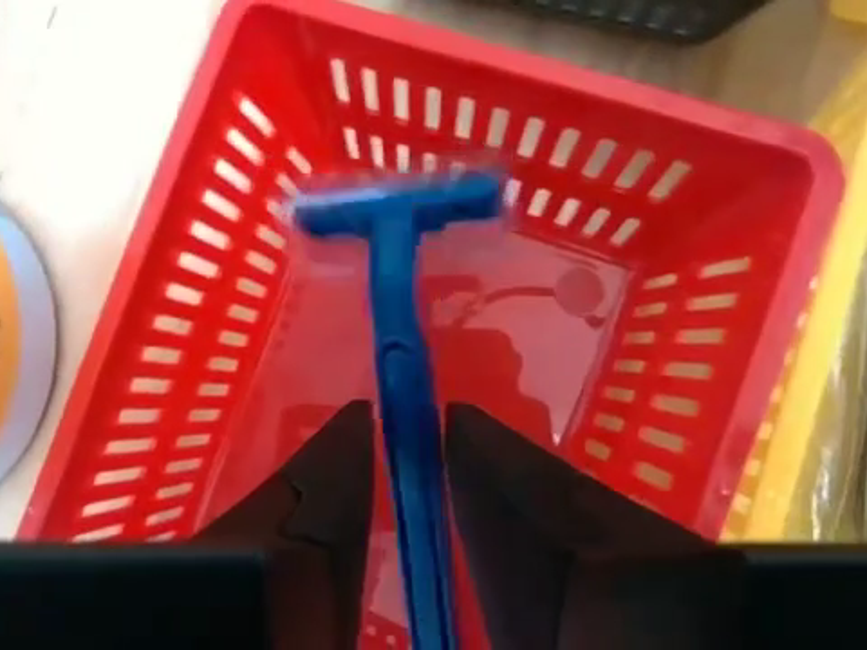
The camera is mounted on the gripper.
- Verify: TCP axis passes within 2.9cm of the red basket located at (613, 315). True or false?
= false
